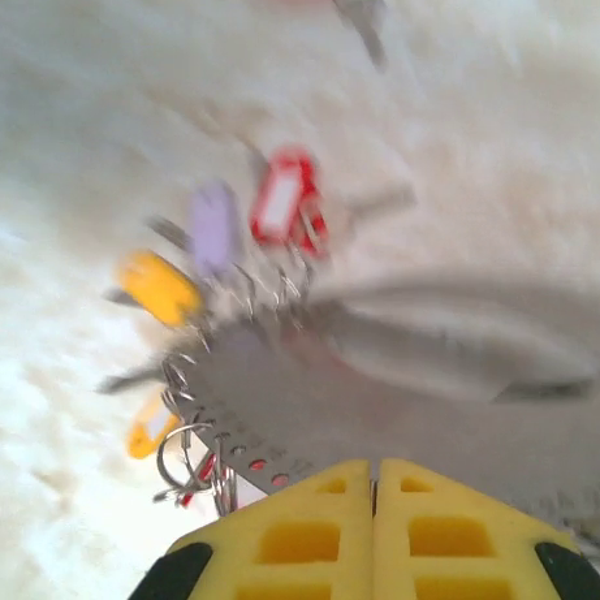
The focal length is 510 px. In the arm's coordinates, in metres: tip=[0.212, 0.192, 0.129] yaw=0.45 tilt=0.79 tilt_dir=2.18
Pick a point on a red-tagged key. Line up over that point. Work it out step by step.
Red-tagged key: pixel (286, 186)
Where the gripper would land: (421, 476)
Error right in the image ≈ -0.061 m
Error up in the image ≈ 0.134 m
Image right, in the arm's axes = (cos(yaw), sin(yaw)) = (cos(0.45), sin(0.45)) = (0.900, 0.435)
Image up, in the arm's axes = (-sin(yaw), cos(yaw)) = (-0.435, 0.900)
Move = error right × image right + error up × image up = -0.061 × (0.900, 0.435) + 0.134 × (-0.435, 0.900) = (-0.113, 0.094) m
Goal = tip + move = (0.212, 0.192) + (-0.113, 0.094) = (0.099, 0.286) m
Length of the move = √((-0.113)² + 0.094²) = 0.147 m
Lined up before the move (within 0.02 m)? 0.147 ≥ 0.02, so no
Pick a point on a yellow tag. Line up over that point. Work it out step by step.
Yellow tag: pixel (151, 280)
Where the gripper would land: (421, 476)
Error right in the image ≈ -0.123 m
Error up in the image ≈ 0.087 m
Image right, in the arm's axes = (cos(yaw), sin(yaw)) = (cos(0.45), sin(0.45)) = (0.900, 0.435)
Image up, in the arm's axes = (-sin(yaw), cos(yaw)) = (-0.435, 0.900)
Move = error right × image right + error up × image up = -0.123 × (0.900, 0.435) + 0.087 × (-0.435, 0.900) = (-0.149, 0.025) m
Goal = tip + move = (0.212, 0.192) + (-0.149, 0.025) = (0.063, 0.217) m
Length of the move = √((-0.149)² + 0.025²) = 0.151 m
Lined up before the move (within 0.02 m)? 0.151 ≥ 0.02, so no
